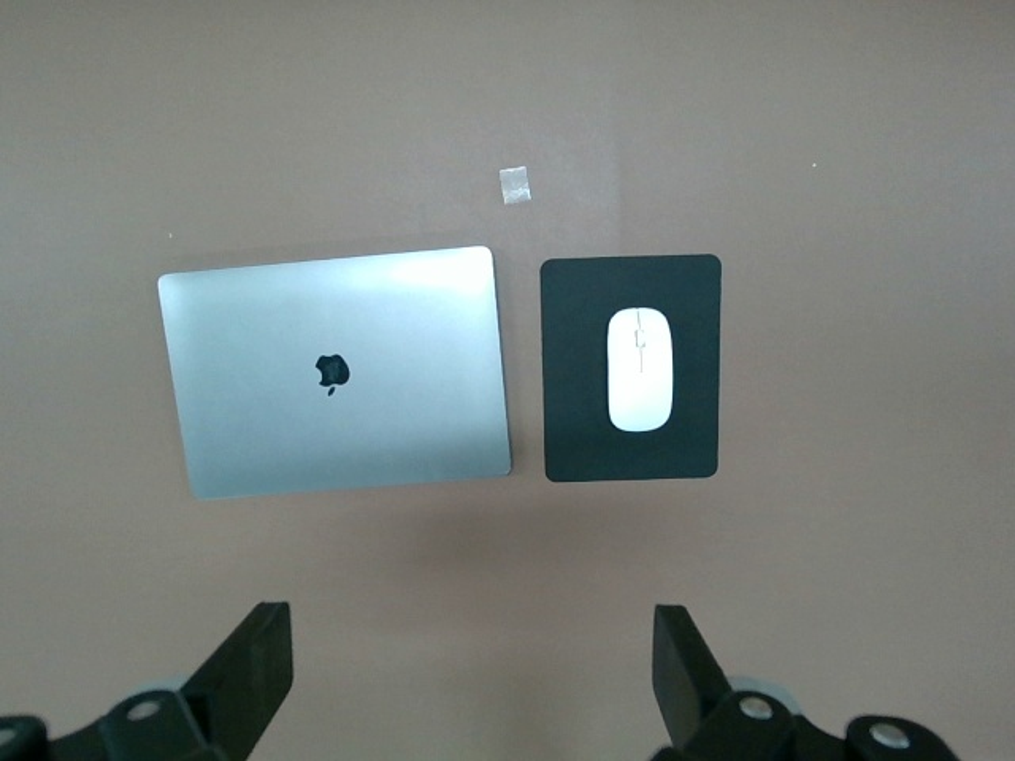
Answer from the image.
the mouse located at <639, 341> estimated length: 11.4cm
the mouse located at <639, 341> real width: 5.8cm
camera depth of the mouse located at <639, 341>: 56.1cm
